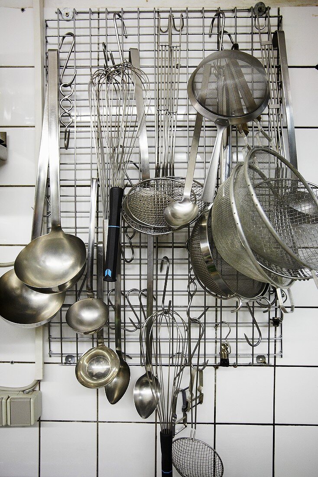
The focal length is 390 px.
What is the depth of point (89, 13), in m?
0.723
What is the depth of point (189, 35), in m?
0.727
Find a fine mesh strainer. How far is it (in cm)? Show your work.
Pixel: (236, 101)
Opposite edges: (204, 200), (238, 50)
Apparent size = sqrt((238 - 204)^2 + (200 - 50)^2) = 154 px
Physical size: about 25.9 cm
Distance from the camera = focal length * physical size / apparent size = 390 * 25.9 / 154 = 65.6 cm
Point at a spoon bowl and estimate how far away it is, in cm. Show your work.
Pixel: (146, 394)
Opposite edges: (143, 418), (148, 371)
Apparent size = sqrt((148 - 143)^2 + (418 - 371)^2) = 47 px
Physical size: about 8.4 cm
Distance from the camera = focal length * physical size / apparent size = 390 * 8.4 / 47 = 69.7 cm
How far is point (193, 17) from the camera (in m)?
0.726
